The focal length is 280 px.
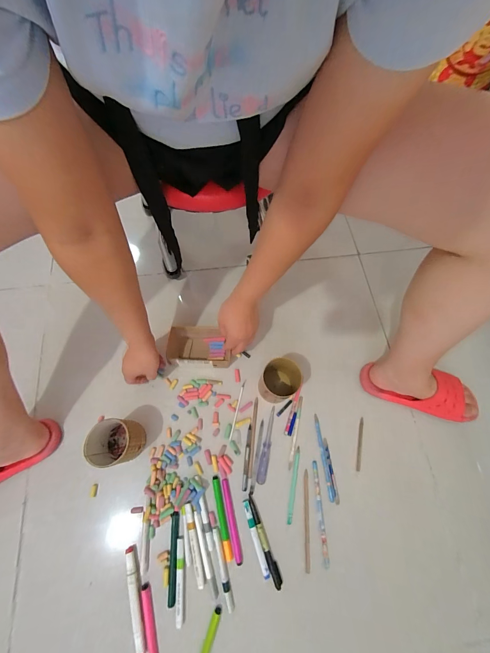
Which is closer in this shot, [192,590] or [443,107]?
[443,107]

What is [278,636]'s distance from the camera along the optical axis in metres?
0.498

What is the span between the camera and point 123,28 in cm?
18.8

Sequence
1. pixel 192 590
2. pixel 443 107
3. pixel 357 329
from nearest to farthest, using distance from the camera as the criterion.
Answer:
1. pixel 443 107
2. pixel 192 590
3. pixel 357 329

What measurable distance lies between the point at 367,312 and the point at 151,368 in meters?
0.529

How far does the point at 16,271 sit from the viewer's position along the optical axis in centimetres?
65.5

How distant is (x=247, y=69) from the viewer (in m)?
0.230

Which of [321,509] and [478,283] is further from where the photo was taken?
[321,509]

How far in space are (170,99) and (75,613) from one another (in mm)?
762

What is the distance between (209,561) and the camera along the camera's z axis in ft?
1.668

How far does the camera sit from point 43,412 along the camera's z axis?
23.62 inches

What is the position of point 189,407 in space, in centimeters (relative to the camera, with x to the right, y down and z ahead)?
(-12.1, 17.4, 61.2)

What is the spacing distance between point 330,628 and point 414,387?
452 mm

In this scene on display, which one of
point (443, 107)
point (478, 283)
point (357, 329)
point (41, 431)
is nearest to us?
point (443, 107)

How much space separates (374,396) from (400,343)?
0.186 metres

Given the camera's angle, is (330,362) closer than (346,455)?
No

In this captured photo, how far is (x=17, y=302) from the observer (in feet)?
2.110

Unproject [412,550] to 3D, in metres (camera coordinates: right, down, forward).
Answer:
(0.325, 0.433, 0.547)

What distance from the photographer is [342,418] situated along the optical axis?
2.023 ft

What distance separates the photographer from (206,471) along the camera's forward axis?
56.8cm

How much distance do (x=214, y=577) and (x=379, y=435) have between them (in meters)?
0.418

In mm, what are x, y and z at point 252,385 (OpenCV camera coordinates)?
(17, 134, 636)

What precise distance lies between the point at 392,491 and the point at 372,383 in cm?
21.8
